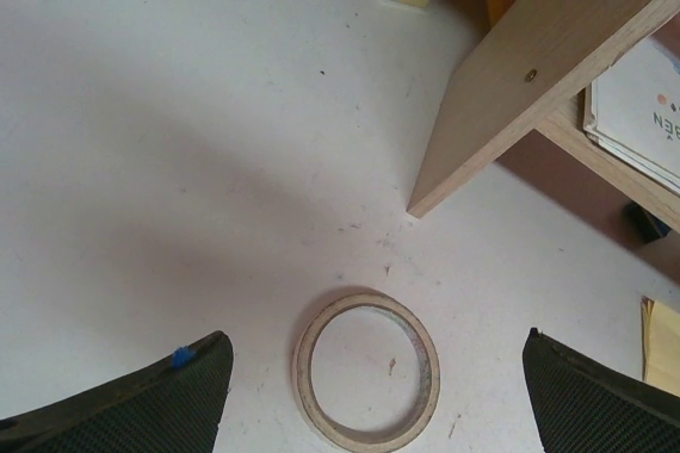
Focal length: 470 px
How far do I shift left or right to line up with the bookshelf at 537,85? Estimate: 0.082 m right.
